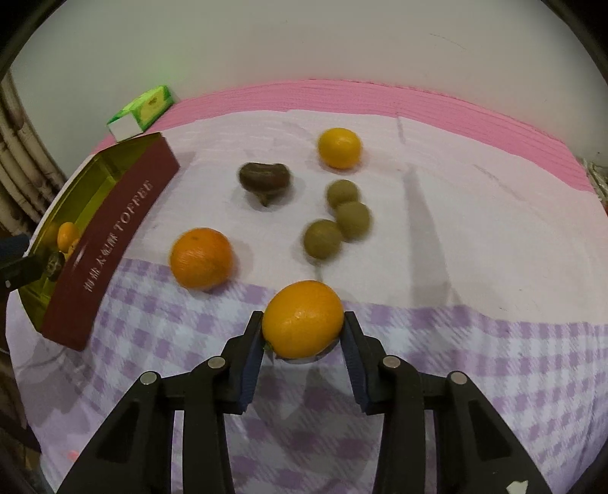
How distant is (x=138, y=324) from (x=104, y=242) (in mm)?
81

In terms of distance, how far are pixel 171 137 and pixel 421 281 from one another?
0.374 meters

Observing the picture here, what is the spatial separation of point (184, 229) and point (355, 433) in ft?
0.623

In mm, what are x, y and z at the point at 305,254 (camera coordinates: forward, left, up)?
(154, -2, 2)

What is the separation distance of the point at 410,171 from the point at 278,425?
217mm

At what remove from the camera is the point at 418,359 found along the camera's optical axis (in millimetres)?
108

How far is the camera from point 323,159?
0.624 ft

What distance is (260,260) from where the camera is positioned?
0.507ft

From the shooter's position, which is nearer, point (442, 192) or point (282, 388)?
point (282, 388)

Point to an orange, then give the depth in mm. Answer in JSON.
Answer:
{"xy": [303, 318], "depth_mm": 98}

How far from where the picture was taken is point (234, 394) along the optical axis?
0.066 meters

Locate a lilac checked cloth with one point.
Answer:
(494, 361)

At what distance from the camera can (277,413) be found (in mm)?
105

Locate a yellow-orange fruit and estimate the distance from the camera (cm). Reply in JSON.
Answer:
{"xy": [339, 147], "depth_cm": 17.2}

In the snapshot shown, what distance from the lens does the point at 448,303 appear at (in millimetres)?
113

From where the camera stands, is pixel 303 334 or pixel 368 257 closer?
pixel 303 334

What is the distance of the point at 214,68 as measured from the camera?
12.87 inches

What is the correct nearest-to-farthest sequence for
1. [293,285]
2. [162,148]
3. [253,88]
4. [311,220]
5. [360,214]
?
1. [293,285]
2. [360,214]
3. [311,220]
4. [162,148]
5. [253,88]

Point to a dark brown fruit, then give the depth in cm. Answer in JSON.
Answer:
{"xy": [265, 181], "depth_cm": 15.8}

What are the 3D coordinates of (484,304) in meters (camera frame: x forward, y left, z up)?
(0.121, -0.122, -0.031)

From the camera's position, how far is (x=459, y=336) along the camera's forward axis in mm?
101
